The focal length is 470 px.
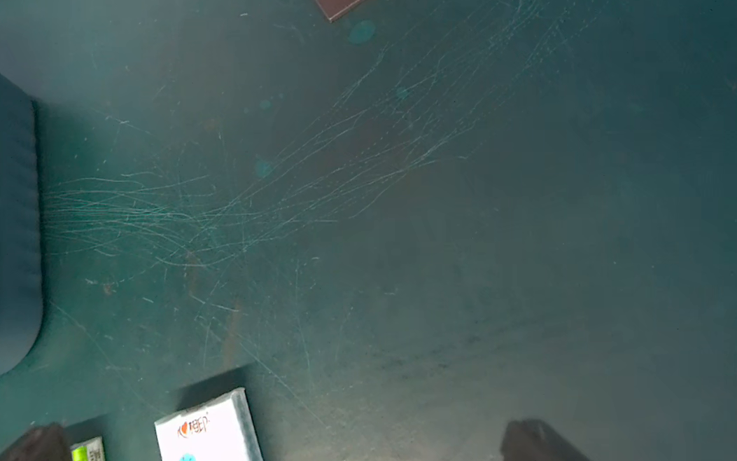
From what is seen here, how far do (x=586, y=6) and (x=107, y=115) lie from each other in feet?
1.177

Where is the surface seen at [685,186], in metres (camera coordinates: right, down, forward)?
(0.178, -0.025, 0.315)

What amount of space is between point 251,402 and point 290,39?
0.807 ft

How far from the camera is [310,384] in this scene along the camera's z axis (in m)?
0.303

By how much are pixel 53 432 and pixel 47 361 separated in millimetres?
292

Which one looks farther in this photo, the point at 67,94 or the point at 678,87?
the point at 67,94

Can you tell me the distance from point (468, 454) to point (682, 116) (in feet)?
0.740

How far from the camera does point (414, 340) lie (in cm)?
30.6

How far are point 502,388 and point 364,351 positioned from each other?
8.0 centimetres

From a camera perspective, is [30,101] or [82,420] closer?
[82,420]

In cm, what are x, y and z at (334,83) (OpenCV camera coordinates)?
(-2.7, -10.1, 34.1)

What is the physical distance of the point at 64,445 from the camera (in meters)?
0.091

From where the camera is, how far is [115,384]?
30.9cm

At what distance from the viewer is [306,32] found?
35.0 centimetres

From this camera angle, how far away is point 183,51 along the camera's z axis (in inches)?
13.97

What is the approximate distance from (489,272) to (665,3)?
0.650 ft

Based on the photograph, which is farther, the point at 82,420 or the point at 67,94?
the point at 67,94

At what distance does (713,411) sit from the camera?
293 millimetres

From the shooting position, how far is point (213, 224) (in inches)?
12.85

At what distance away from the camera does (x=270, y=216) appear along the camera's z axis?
1.066 ft

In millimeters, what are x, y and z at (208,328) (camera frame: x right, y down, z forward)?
(-111, 63, 313)
